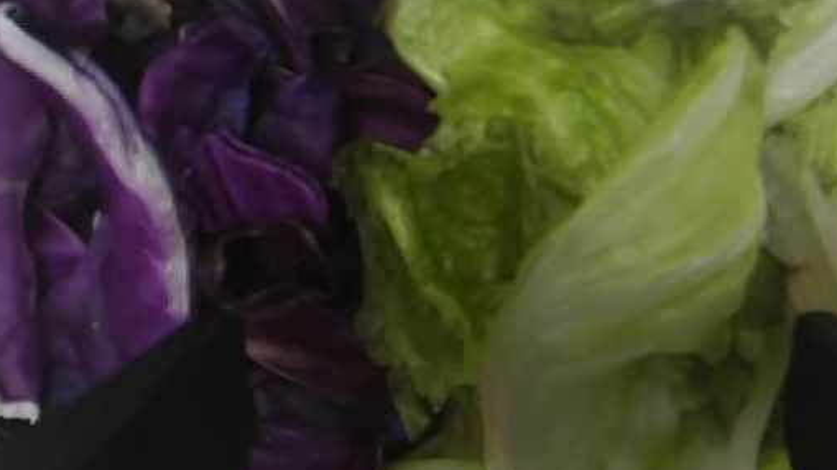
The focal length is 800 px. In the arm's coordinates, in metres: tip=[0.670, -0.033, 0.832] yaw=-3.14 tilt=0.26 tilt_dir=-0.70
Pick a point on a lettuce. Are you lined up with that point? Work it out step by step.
Lettuce: at (615, 278)
Going straight down, the gripper lands at: (519, 374)
Gap right in the image ≈ 0.014 m
Gap up in the image ≈ 0.018 m
Image right, in the arm's axes = (cos(yaw), sin(yaw)) = (cos(-3.14), sin(-3.14)) = (-1.000, -0.002)
Image up, in the arm's axes = (-sin(yaw), cos(yaw)) = (0.002, -1.000)
Move = gap right × image right + gap up × image up = 0.014 × (-1.000, -0.002) + 0.018 × (0.002, -1.000) = (-0.014, -0.018) m
New position = tip + move = (0.670, -0.033) + (-0.014, -0.018) = (0.656, -0.051) m
Length of the move = √((-0.014)² + (-0.018)²) = 0.023 m
Lined up (within 0.02 m)? 0.023 ≥ 0.02, so no
